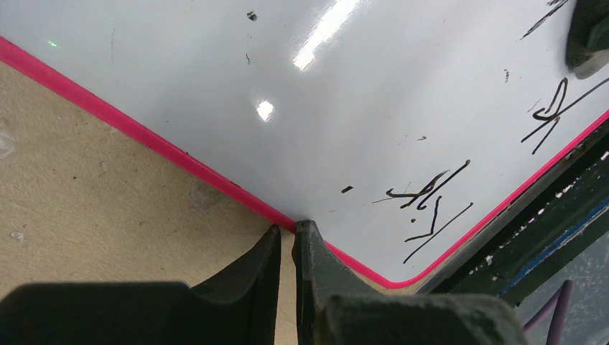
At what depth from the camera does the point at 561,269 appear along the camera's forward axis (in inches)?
11.71

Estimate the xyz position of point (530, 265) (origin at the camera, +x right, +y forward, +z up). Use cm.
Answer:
(19.5, 27.0, -8.0)

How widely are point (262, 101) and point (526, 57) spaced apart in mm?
126

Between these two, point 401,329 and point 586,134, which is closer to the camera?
point 401,329

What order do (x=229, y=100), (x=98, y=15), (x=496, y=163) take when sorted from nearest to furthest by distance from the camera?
(x=98, y=15), (x=229, y=100), (x=496, y=163)

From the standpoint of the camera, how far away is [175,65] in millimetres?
95

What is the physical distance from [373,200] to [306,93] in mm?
70

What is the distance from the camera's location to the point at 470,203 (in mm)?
191

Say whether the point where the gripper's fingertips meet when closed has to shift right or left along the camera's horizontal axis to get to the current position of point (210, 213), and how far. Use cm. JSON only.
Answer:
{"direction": "left", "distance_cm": 3.4}

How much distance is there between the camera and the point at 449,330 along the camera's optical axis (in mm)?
30

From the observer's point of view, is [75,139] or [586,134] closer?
[75,139]

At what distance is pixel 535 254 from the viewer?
0.861 feet

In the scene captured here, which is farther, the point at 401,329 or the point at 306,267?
the point at 306,267

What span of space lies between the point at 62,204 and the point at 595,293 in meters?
0.54

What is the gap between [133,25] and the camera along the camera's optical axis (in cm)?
8.7

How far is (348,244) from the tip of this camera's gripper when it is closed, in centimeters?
4.1

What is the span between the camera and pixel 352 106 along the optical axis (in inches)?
4.95

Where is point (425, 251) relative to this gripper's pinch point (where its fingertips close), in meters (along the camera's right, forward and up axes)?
(0.084, 0.054, -0.026)

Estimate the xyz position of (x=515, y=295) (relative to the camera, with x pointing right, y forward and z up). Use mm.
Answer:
(196, 291, -114)

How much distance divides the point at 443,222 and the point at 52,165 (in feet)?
0.64

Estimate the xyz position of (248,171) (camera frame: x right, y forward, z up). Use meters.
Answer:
(-0.025, 0.125, 0.002)

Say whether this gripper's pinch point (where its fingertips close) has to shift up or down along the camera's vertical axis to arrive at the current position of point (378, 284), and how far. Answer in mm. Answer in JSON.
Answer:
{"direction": "down", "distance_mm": 48}

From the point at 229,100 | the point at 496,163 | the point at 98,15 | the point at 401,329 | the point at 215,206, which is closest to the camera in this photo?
the point at 401,329

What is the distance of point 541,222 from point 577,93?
11.3 centimetres

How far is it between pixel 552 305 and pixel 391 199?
0.31 metres

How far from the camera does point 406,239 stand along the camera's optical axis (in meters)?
0.19

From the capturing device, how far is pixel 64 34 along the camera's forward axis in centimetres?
8.2
